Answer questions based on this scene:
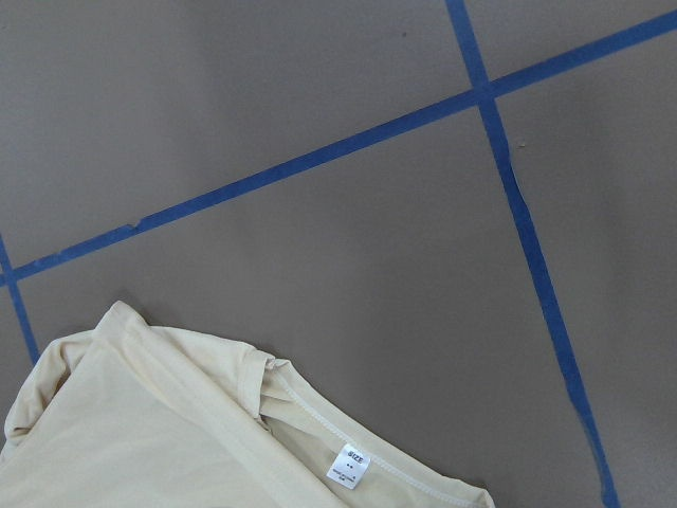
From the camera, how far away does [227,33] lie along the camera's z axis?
0.333 meters

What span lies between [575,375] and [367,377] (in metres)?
0.128

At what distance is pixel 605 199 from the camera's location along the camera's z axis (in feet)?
0.927

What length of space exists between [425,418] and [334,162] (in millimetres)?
178

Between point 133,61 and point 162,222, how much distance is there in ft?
0.387

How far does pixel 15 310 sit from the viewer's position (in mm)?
397

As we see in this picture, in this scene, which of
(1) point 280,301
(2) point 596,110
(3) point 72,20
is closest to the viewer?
(2) point 596,110

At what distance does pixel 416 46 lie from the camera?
11.91 inches

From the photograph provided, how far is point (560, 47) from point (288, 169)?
0.180m

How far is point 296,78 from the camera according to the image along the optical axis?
0.324m

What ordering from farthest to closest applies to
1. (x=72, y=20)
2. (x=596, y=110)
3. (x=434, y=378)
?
1. (x=72, y=20)
2. (x=434, y=378)
3. (x=596, y=110)

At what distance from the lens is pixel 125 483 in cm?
37.7

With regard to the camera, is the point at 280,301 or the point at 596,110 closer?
the point at 596,110

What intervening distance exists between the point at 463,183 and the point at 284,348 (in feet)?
0.539

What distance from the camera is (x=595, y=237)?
28.6 cm

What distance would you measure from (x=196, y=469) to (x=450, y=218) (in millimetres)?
258

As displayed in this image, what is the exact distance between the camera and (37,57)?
1.227 feet

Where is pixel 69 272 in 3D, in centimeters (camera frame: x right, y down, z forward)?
(-21.1, 1.6, 38.0)

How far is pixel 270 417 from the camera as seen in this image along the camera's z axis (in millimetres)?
344

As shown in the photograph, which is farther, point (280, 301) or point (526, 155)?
point (280, 301)

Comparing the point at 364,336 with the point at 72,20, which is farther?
the point at 72,20

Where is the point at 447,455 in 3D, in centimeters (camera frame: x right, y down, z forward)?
(7.0, 13.2, 31.8)

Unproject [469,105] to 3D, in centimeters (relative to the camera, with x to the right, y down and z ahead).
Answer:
(7.9, -8.9, 29.7)
